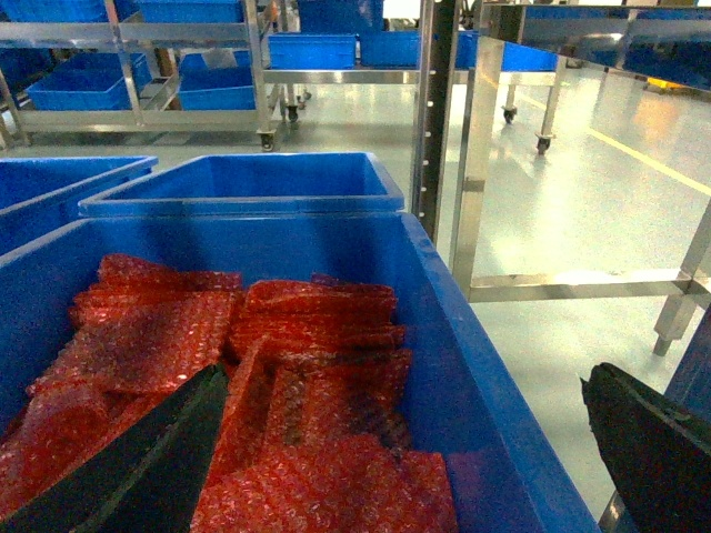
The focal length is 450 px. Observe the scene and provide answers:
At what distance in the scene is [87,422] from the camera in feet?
0.914

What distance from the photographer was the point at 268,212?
47.8cm

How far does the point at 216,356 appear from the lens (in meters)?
0.346

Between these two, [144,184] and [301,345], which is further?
[144,184]

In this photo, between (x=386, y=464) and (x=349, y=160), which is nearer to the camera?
(x=386, y=464)

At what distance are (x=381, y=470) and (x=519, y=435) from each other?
0.091m

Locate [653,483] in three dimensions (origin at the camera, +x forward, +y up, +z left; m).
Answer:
(0.080, -0.038, -0.052)

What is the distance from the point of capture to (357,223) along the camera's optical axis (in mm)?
471

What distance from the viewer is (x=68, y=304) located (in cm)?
40.5

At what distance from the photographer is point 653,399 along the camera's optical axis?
8.6 centimetres

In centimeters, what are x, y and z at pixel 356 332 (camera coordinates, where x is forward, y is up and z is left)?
(39.0, -5.0, 0.7)

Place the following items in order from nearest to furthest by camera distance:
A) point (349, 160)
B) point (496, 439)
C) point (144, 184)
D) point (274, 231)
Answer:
point (496, 439) → point (274, 231) → point (144, 184) → point (349, 160)

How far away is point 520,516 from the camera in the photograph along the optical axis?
145mm

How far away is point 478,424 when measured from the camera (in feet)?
0.633

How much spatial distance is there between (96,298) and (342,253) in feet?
0.786

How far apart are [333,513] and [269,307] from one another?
216 mm

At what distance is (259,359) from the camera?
13.45 inches

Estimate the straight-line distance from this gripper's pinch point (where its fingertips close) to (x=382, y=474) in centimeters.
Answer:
14.9

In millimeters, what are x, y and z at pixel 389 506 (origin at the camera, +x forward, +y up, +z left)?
(210, -110, -12)

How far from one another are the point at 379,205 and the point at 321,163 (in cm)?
45.8

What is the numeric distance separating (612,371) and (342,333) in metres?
0.304

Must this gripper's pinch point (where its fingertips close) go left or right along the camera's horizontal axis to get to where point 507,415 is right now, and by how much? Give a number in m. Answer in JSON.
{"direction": "right", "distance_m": 0.048}

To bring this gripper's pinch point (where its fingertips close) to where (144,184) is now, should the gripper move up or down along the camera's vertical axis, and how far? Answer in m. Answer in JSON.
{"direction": "up", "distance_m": 0.144}

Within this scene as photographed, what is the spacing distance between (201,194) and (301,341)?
54.8 centimetres

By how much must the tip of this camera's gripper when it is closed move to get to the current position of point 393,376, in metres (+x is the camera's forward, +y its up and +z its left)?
(0.275, -0.063, -0.016)

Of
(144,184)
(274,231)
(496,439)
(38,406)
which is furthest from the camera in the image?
(144,184)
